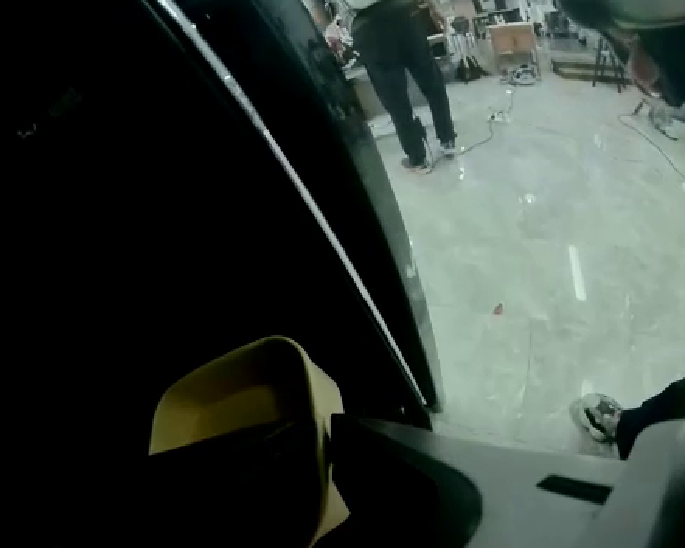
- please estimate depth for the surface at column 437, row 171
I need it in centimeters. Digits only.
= 149.5
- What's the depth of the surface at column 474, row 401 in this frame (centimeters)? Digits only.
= 61.1
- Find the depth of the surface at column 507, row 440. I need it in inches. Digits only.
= 19.8
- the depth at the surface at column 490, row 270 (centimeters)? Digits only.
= 87.7
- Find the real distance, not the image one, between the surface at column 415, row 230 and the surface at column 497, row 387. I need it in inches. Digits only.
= 32.3
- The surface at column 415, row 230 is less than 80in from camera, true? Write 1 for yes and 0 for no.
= 1
